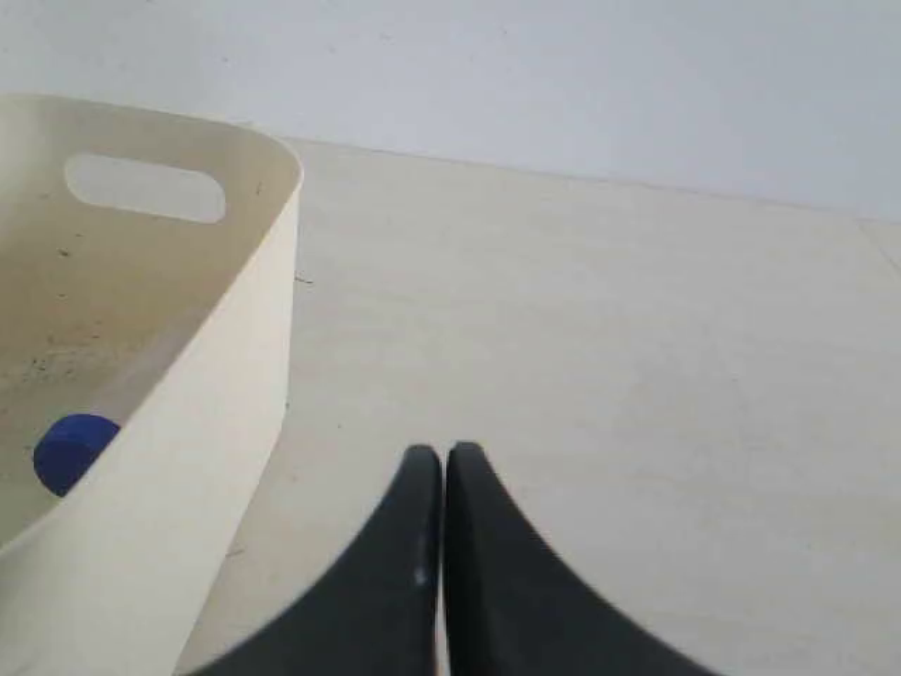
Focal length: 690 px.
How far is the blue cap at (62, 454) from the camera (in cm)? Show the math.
Real size: about 3.3 cm
Endpoints: (40, 482), (96, 415)
Size in pixels = sqrt((96 - 40)^2 + (482 - 415)^2) = 87 px
Distance from the camera = focal length * real size / size in pixels = 690 * 3.3 / 87 = 26.2 cm
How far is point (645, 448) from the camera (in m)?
0.37
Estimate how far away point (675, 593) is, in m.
0.30
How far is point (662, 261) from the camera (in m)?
0.55
